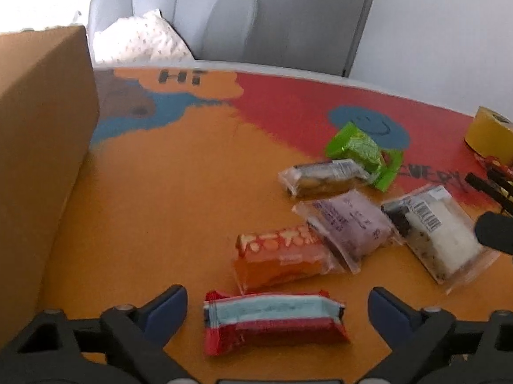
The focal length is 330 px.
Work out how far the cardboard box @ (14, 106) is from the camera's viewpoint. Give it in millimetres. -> Estimated at 100 mm.
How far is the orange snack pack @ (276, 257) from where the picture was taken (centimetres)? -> The camera is 16.0 cm from the orange snack pack @ (276, 257).
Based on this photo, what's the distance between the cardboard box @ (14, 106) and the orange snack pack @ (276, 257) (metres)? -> Somewhere around 0.143 m.
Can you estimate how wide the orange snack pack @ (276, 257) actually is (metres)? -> Something like 0.027 m.
